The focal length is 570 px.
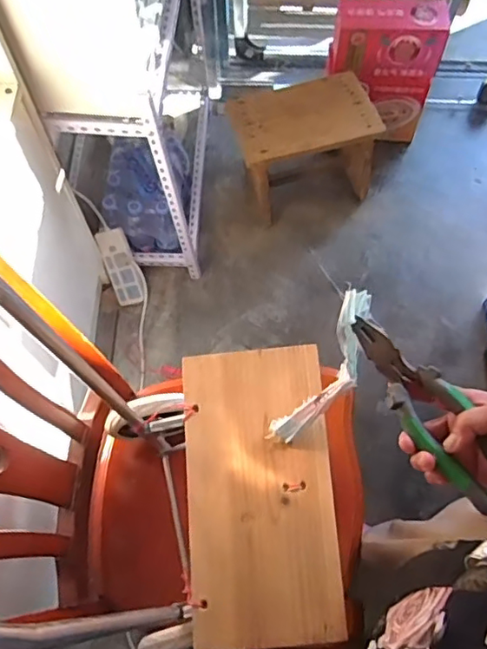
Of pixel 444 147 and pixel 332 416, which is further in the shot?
pixel 444 147

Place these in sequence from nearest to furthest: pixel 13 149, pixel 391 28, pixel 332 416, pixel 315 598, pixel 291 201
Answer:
1. pixel 315 598
2. pixel 332 416
3. pixel 13 149
4. pixel 391 28
5. pixel 291 201

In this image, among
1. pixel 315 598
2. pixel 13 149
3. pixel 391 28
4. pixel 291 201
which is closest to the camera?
pixel 315 598

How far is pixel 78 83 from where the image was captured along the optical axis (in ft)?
3.405

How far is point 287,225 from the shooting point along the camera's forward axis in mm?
1559

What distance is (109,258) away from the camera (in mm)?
1439

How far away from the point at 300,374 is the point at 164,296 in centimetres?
85.5

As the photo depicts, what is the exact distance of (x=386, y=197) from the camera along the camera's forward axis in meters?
1.632

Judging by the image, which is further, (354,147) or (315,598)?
(354,147)

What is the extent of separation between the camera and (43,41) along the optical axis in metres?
0.976

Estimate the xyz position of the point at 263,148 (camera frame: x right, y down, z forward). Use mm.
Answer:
(48, -405, 1354)

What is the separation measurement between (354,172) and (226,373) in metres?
1.002

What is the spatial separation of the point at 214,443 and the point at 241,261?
91.9 cm

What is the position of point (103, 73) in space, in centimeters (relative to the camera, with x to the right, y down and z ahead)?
(-24.1, -43.3, 103.6)

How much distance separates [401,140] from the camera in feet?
5.471

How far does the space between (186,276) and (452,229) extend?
74.3 cm

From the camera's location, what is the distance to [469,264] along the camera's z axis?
5.023 ft

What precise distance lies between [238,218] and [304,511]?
119.1 centimetres

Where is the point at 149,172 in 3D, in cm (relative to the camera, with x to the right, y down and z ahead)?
(-22.7, -36.8, 143.1)

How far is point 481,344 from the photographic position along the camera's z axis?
144.7cm

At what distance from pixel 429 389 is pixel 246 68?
150.8 centimetres

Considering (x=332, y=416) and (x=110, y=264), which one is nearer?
(x=332, y=416)

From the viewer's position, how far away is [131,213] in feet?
4.557
